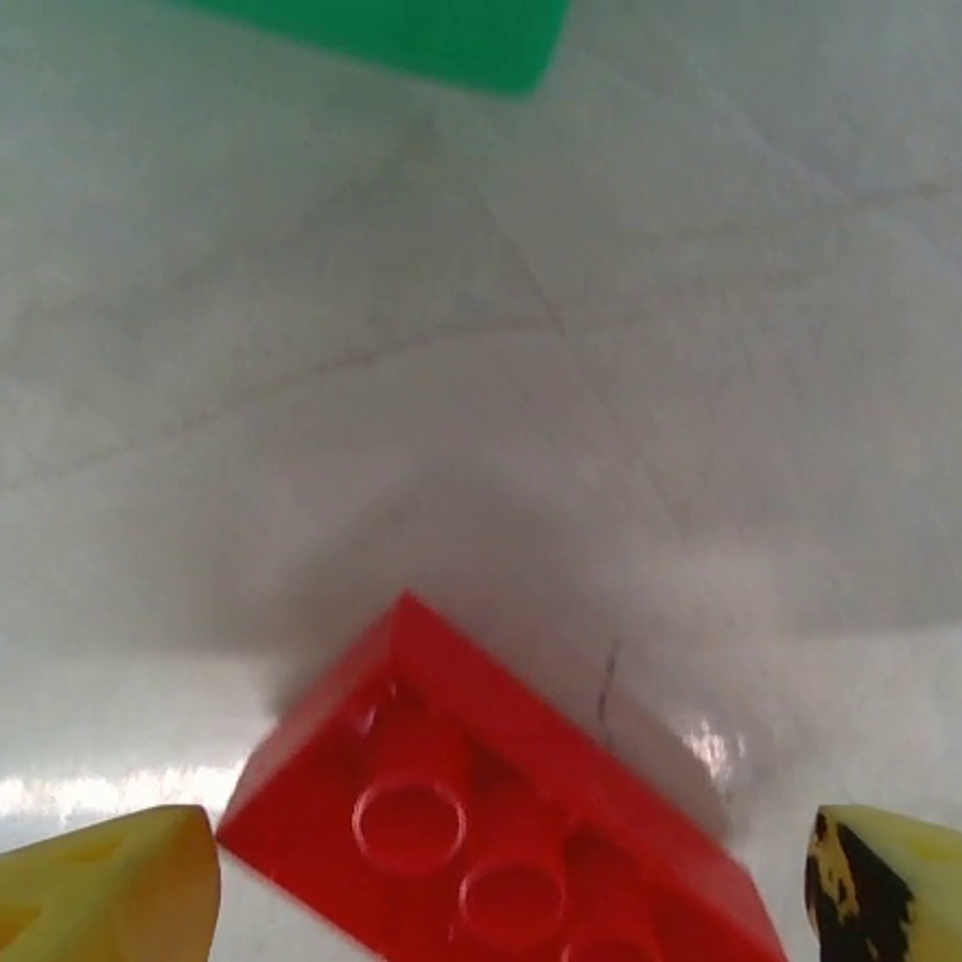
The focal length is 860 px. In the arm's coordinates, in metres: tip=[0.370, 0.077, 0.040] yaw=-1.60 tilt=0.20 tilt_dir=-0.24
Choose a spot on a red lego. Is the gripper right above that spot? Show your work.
Red lego: at (425, 799)
Where the gripper would land: (511, 829)
Gap right in the picture ≈ -0.010 m
Gap up in the picture ≈ 0.004 m
Picture right, in the arm's axes = (cos(yaw), sin(yaw)) = (cos(-1.60), sin(-1.60)) = (-0.029, -1.000)
Picture up, in the arm's axes = (-sin(yaw), cos(yaw)) = (1.000, -0.029)
Move = gap right × picture right + gap up × picture up = -0.010 × (-0.029, -1.000) + 0.004 × (1.000, -0.029) = (0.004, 0.010) m
New position = tip + move = (0.370, 0.077) + (0.004, 0.010) = (0.374, 0.087) m
Length of the move = √(0.004² + 0.010²) = 0.011 m
Lined up (within 0.02 m)? 0.011 < 0.02, so yes
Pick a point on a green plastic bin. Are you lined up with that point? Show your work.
Green plastic bin: at (493, 44)
Where the gripper would land: (511, 829)
Gap right in the picture ≈ -0.001 m
Gap up in the picture ≈ 0.077 m
Picture right, in the arm's axes = (cos(yaw), sin(yaw)) = (cos(-1.60), sin(-1.60)) = (-0.029, -1.000)
Picture up, in the arm's axes = (-sin(yaw), cos(yaw)) = (1.000, -0.029)
Move = gap right × picture right + gap up × picture up = -0.001 × (-0.029, -1.000) + 0.077 × (1.000, -0.029) = (0.077, -0.001) m
New position = tip + move = (0.370, 0.077) + (0.077, -0.001) = (0.447, 0.076) m
Length of the move = √(0.077² + (-0.001)²) = 0.077 m
Lined up (within 0.02 m)? 0.077 ≥ 0.02, so no
